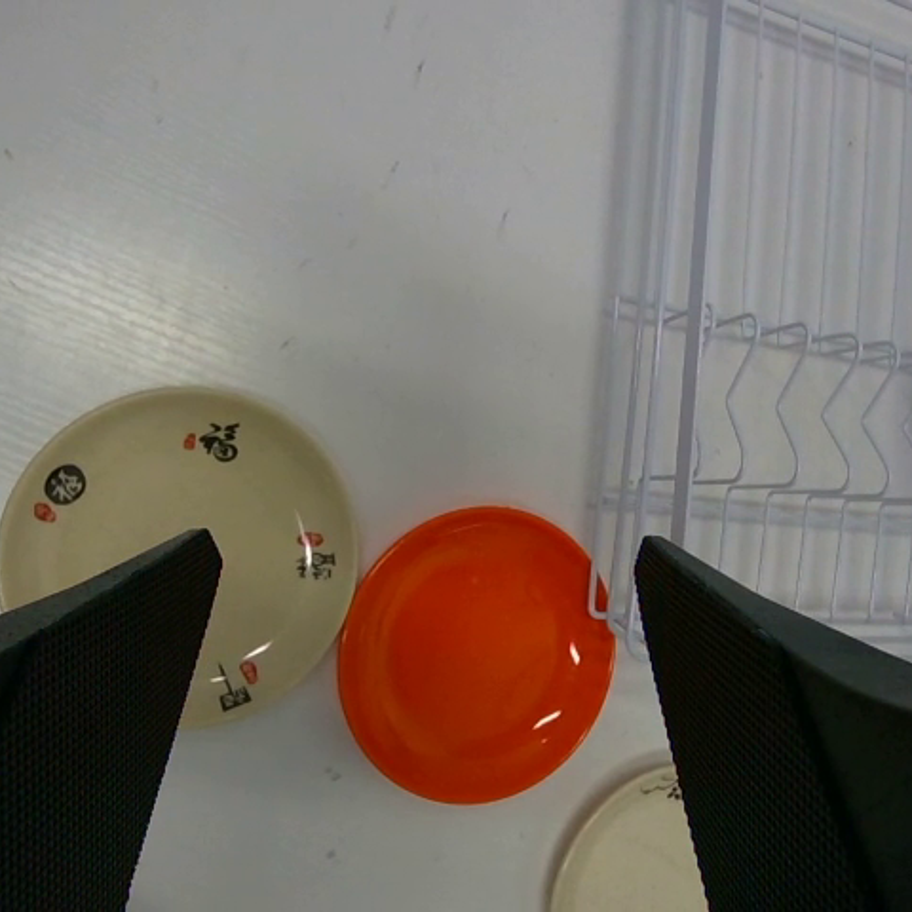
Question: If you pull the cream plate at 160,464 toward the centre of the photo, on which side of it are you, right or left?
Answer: right

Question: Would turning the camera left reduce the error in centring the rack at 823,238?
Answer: no

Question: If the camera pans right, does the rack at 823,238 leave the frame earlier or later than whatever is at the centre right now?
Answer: later

